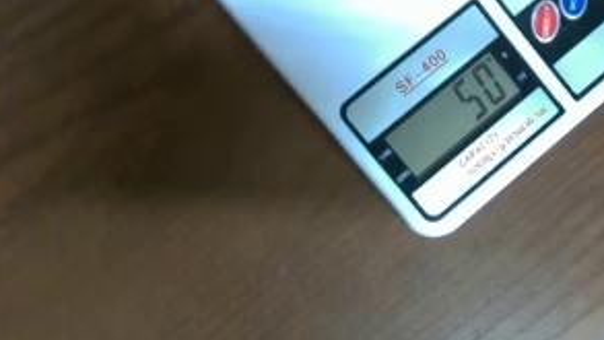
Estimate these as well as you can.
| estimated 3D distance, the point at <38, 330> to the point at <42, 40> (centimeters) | 11.2 |
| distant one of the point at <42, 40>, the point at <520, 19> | point at <42, 40> |
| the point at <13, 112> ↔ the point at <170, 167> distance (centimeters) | 6.4 |
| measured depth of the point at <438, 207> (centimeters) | 24.4 |
